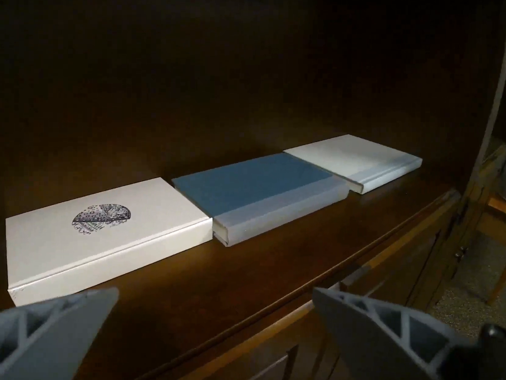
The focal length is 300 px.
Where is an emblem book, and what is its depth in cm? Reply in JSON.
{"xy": [104, 233], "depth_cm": 34.6}
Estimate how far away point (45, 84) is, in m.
0.337
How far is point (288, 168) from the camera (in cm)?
50.8
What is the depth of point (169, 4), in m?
0.373
